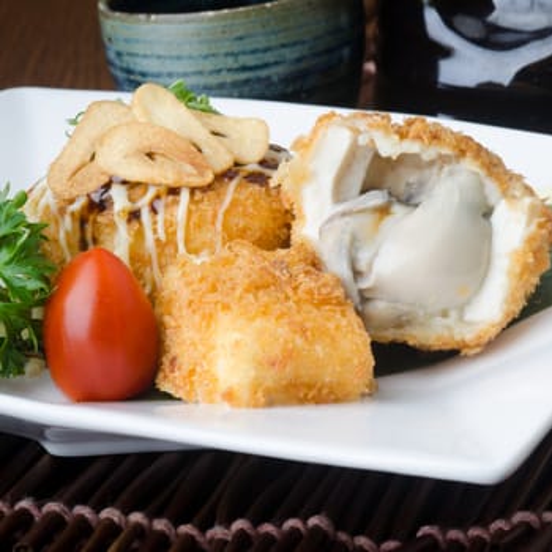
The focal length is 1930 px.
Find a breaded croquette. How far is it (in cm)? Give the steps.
Location: (166, 220)
Opposite edges: (33, 220), (283, 207)
Size in pixels = √((283 − 33)² + (220 − 207)²) = 250 px
Actual size ≈ 5.1 cm
Depth = focal length × actual size ÷ size in pixels = 1930 × 5.1 ÷ 250 = 39.4 cm
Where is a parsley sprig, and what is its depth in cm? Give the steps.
Location: (191, 98)
Opposite edges: (171, 84), (216, 112)
Size in pixels = √((216 − 171)² + (112 − 84)²) = 53 px
Actual size ≈ 1.2 cm
Depth = focal length × actual size ÷ size in pixels = 1930 × 1.2 ÷ 53 = 43.7 cm
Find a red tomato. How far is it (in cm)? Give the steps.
Location: (100, 330)
Opposite edges: (90, 249), (108, 399)
Size in pixels = √((108 − 90)² + (399 − 249)²) = 151 px
Actual size ≈ 2.8 cm
Depth = focal length × actual size ÷ size in pixels = 1930 × 2.8 ÷ 151 = 35.8 cm
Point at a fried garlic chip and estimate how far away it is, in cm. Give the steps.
Location: (152, 156)
Opposite edges: (100, 142), (213, 174)
Size in pixels = √((213 − 100)² + (174 − 142)²) = 117 px
Actual size ≈ 2.4 cm
Depth = focal length × actual size ÷ size in pixels = 1930 × 2.4 ÷ 117 = 39.6 cm
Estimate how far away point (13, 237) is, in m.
0.379
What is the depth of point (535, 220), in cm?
37.2
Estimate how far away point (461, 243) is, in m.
0.369
